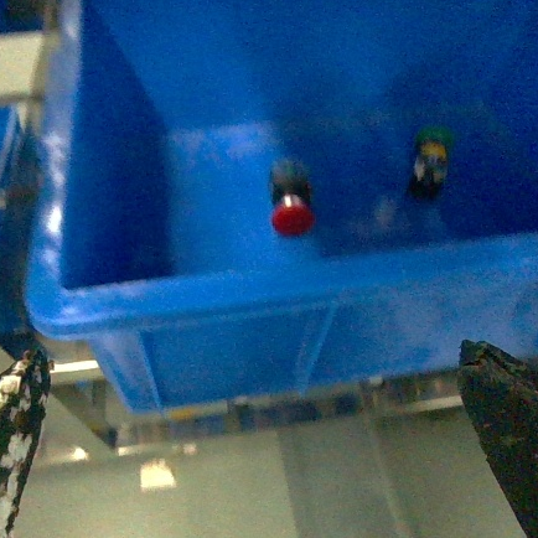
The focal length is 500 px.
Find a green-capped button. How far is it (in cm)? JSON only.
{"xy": [429, 158], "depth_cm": 48.4}
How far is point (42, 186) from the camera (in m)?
0.279
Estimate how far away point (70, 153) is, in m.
0.298
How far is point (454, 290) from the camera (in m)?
0.266
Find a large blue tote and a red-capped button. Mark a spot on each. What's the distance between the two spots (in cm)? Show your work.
Large blue tote: pixel (180, 316), depth ≈ 22.8 cm
Red-capped button: pixel (290, 208), depth ≈ 45.4 cm
Offset across the image ≈ 10.9 cm
Depth offset = 45.4 − 22.8 = 22.6 cm
Total distance = √(offset across the image² + depth offset²) = √(10.9² + 22.6²) = 25.1 cm
